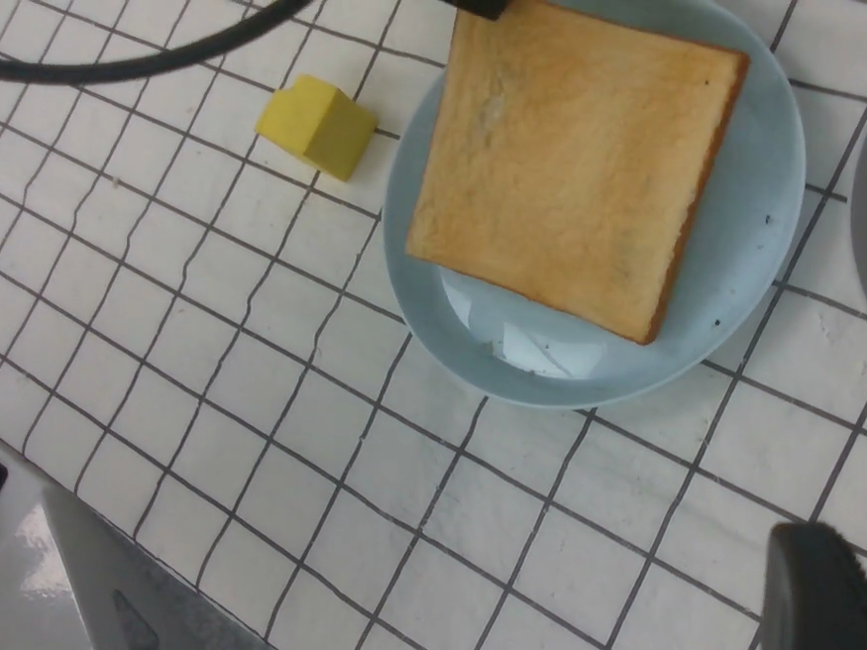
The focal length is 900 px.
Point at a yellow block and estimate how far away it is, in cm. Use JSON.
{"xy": [314, 122], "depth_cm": 42.0}
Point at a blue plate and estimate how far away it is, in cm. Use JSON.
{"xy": [521, 350], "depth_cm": 39.0}
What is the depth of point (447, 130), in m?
0.384
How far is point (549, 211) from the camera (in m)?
0.380
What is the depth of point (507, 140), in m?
0.385
